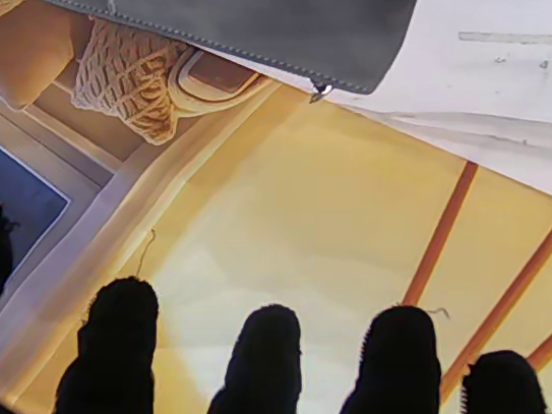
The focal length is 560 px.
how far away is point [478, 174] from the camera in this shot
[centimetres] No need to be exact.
57 centimetres
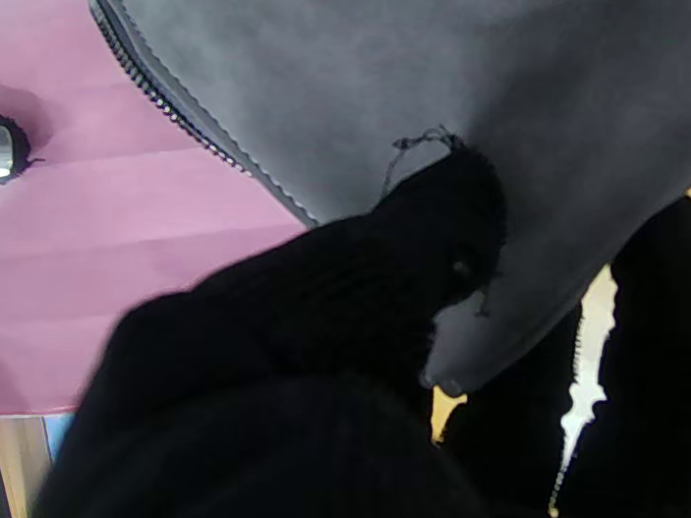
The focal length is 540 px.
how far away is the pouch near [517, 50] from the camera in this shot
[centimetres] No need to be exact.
11 centimetres
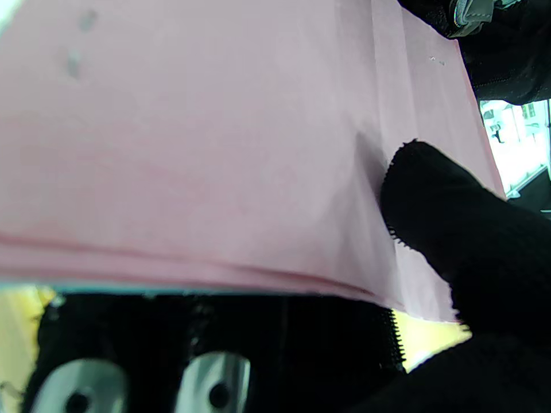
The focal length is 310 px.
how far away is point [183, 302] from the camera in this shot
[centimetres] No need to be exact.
7 centimetres
